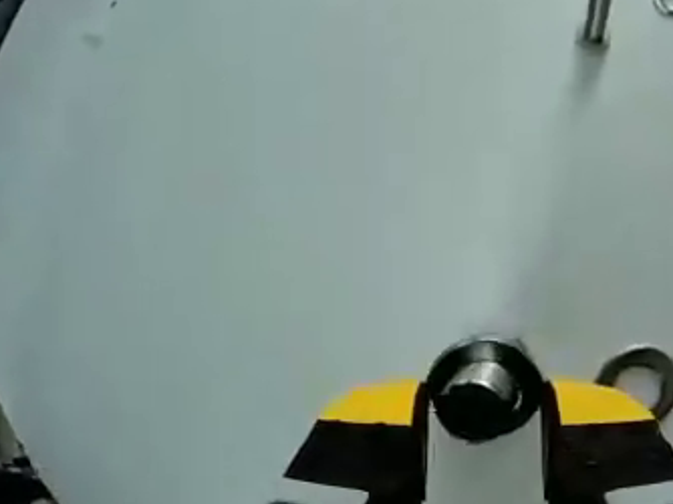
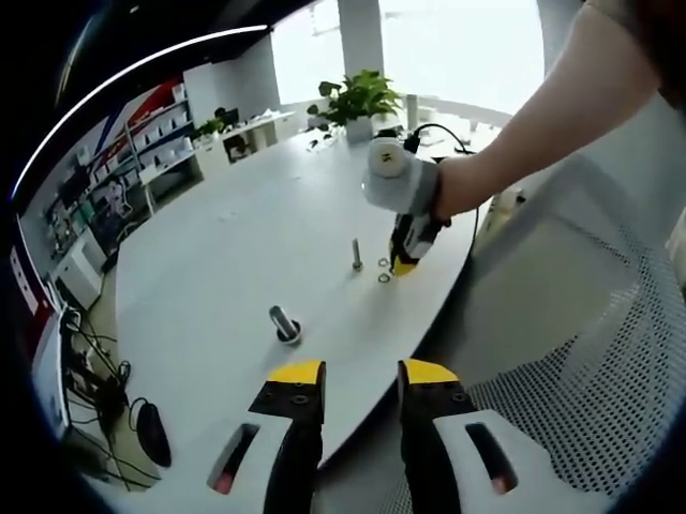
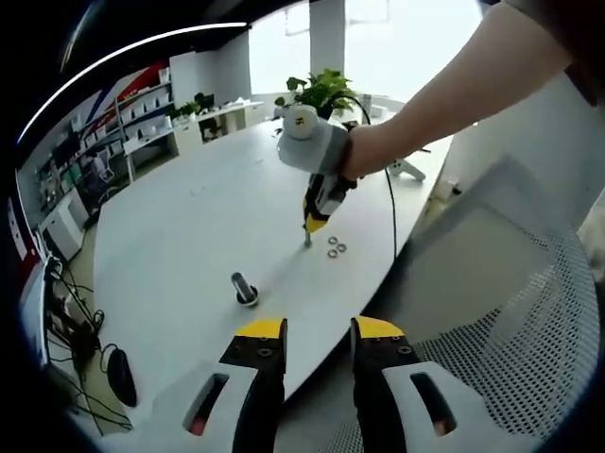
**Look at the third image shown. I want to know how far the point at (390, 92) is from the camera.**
196.5 centimeters.

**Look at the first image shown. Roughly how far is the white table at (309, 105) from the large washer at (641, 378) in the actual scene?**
20.0 centimeters.

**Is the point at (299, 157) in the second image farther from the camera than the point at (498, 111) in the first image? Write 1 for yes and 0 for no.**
1

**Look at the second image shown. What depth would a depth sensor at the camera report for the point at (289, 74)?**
303.6 centimeters.

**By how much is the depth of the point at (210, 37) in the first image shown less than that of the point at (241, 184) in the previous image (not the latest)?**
49.3 centimeters.

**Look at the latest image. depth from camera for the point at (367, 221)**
43.5 centimeters.

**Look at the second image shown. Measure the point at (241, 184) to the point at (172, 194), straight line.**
448.5 centimeters.

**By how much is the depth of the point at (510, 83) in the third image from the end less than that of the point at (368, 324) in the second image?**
13.9 centimeters.

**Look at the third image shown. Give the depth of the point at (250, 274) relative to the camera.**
33.5 centimeters.

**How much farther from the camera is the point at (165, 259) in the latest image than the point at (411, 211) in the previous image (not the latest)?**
11.8 centimeters.

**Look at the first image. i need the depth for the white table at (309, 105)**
21.3 centimeters.

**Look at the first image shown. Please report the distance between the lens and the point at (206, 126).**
24.5 centimeters.

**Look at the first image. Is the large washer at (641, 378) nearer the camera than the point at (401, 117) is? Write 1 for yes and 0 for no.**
1

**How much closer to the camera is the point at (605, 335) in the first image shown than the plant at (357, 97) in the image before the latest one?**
65.7 centimeters.

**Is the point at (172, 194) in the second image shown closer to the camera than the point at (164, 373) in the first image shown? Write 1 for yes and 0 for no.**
0

